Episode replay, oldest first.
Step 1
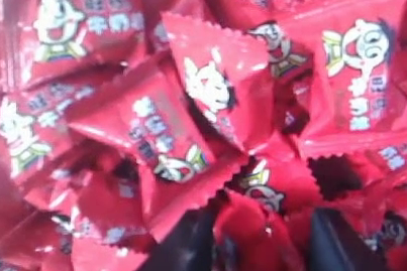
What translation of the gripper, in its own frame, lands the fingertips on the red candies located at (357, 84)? 0.022 metres right, 0.038 metres up and 0.007 metres forward
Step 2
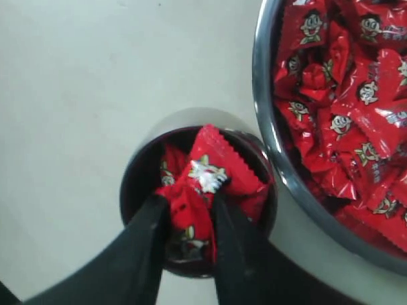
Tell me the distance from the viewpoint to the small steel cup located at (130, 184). 0.148 metres
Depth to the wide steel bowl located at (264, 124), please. 0.175 metres
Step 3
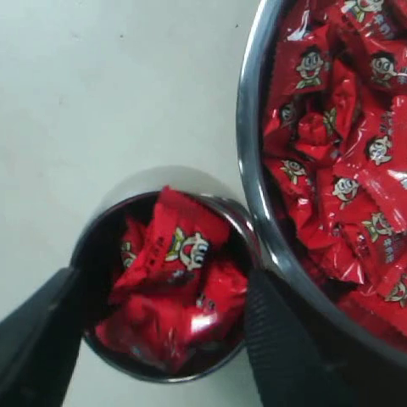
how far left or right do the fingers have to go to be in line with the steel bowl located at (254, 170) 0.037 metres right
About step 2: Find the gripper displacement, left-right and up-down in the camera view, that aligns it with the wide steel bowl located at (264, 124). 0.040 metres right and 0.014 metres up
